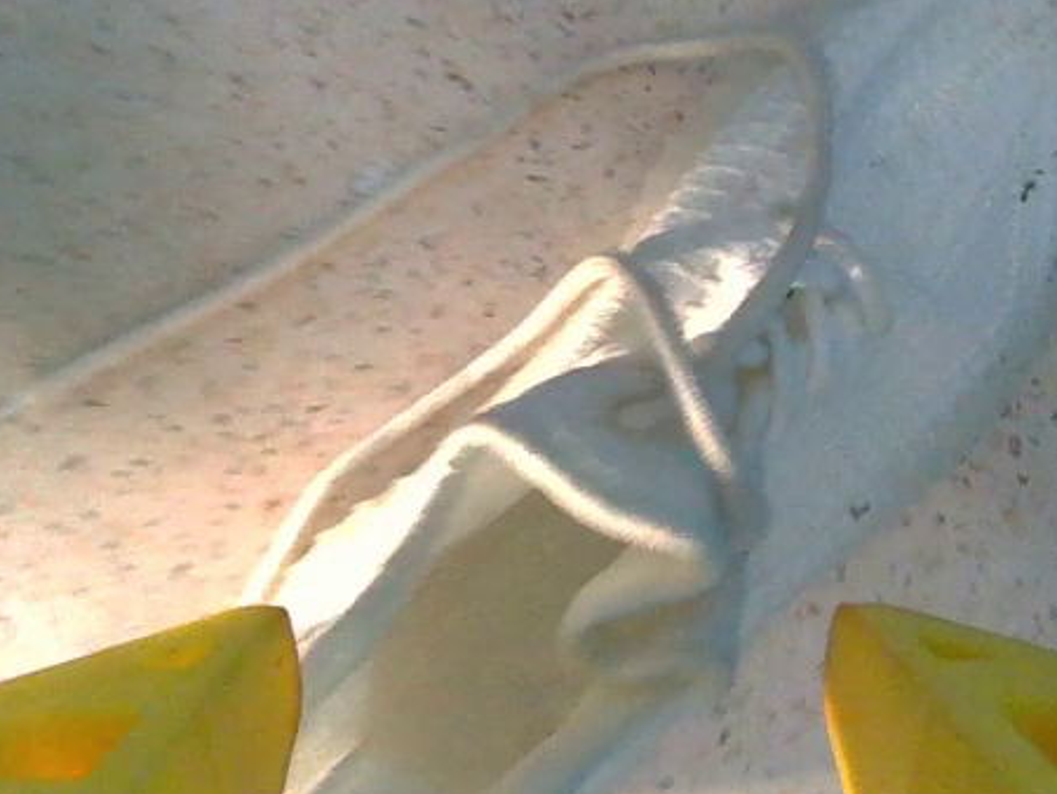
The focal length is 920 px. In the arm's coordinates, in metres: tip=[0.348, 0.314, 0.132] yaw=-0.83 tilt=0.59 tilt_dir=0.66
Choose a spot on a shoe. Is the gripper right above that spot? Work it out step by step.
Shoe: pixel (734, 421)
Where the gripper would land: (540, 572)
Error right in the image ≈ 0.036 m
Error up in the image ≈ 0.024 m
Image right, in the arm's axes = (cos(yaw), sin(yaw)) = (cos(-0.83), sin(-0.83)) = (0.675, -0.738)
Image up, in the arm's axes = (-sin(yaw), cos(yaw)) = (0.738, 0.675)
Move = error right × image right + error up × image up = 0.036 × (0.675, -0.738) + 0.024 × (0.738, 0.675) = (0.042, -0.010) m
New position = tip + move = (0.348, 0.314) + (0.042, -0.010) = (0.390, 0.304) m
Length of the move = √(0.042² + (-0.010)²) = 0.043 m
Lined up (within 0.02 m)? 0.043 ≥ 0.02, so no
